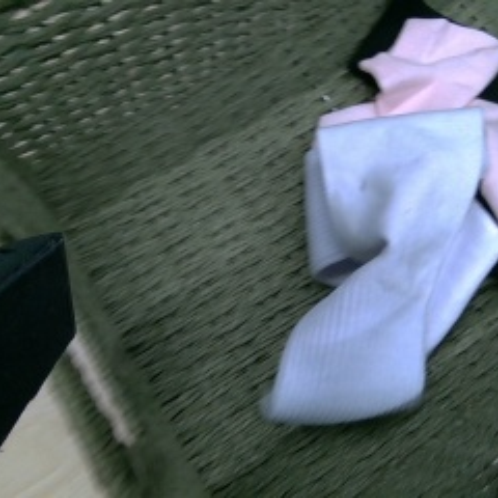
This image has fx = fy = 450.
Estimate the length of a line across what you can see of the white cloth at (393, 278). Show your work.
Actual size ≈ 14.9 cm
Opposite edges: (368, 416), (424, 112)
Apparent size = sqrt((424 - 368)^2 + (416 - 112)^2) = 309 px
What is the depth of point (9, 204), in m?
0.187
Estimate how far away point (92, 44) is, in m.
0.217
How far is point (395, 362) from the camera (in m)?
0.206
